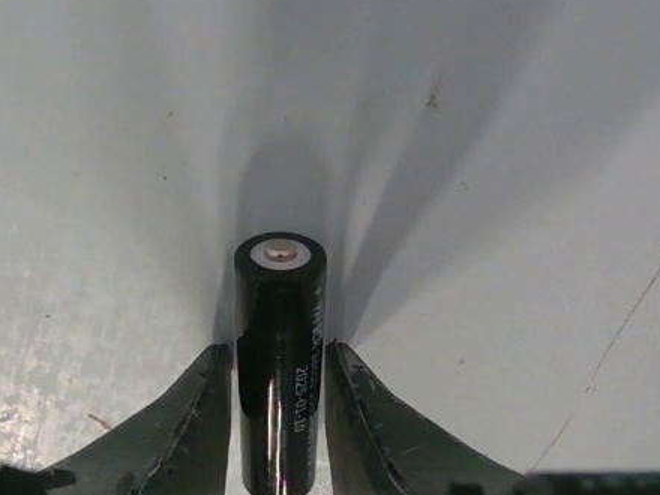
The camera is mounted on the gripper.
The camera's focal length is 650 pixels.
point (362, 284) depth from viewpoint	0.144 meters.
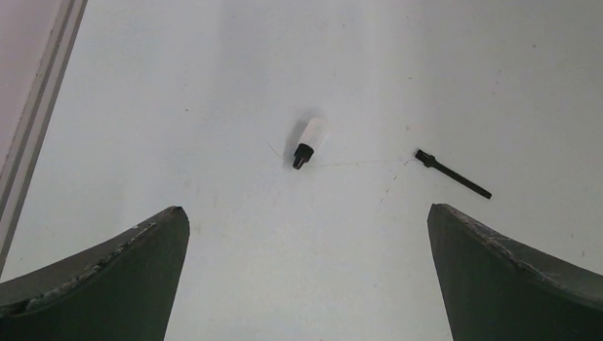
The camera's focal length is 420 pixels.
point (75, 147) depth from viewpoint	0.425 meters.
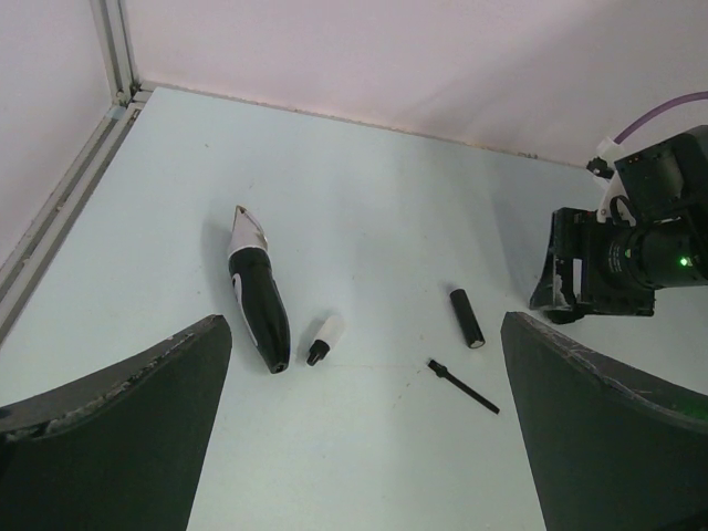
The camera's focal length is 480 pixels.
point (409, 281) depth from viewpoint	0.534 meters.
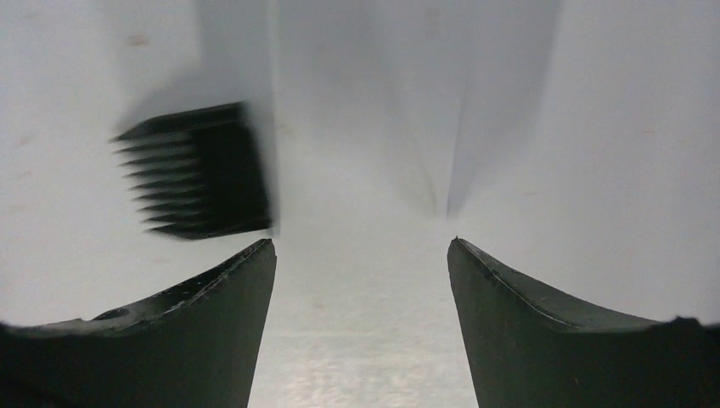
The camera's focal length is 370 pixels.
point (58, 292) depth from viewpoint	0.158 meters.
